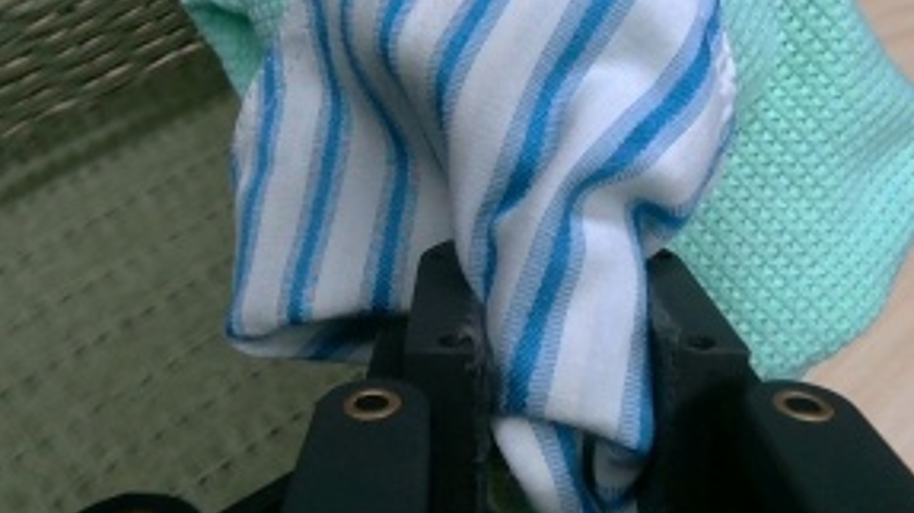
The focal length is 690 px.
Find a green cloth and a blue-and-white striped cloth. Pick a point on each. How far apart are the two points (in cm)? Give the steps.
Green cloth: pixel (848, 157), depth ≈ 10.3 cm
Blue-and-white striped cloth: pixel (485, 106), depth ≈ 8.4 cm
Offset in the image plane ≈ 5.5 cm
Depth offset = 10.3 - 8.4 = 1.9 cm
Distance = sqrt(offset in the image plane^2 + depth offset^2) = sqrt(5.5^2 + 1.9^2) = 5.8 cm
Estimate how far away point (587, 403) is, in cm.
8.0
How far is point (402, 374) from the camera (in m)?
0.077
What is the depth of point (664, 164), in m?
0.081
